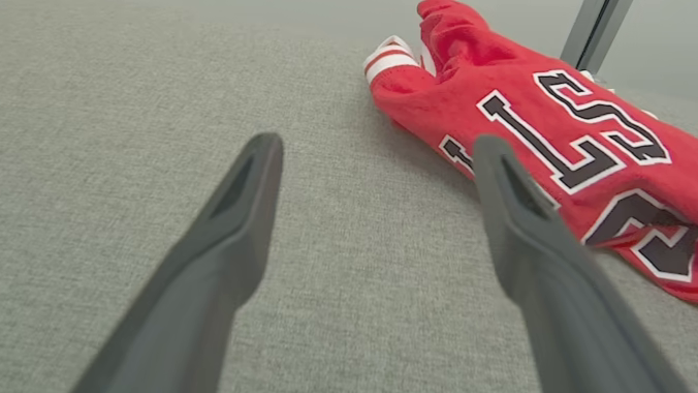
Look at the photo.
> Is the spot at x=221, y=295 at less than 3.4 centimeters from the camera? (Y/N)
N
> Is the spot at x=365, y=6 at less than 30 centimeters from the camera? (Y/N)
N
> Is the spot at x=10, y=133 at less than 11 centimeters from the camera? (Y/N)
N
> Is the spot at x=689, y=361 at less than 50 centimeters from the camera? (Y/N)
Y
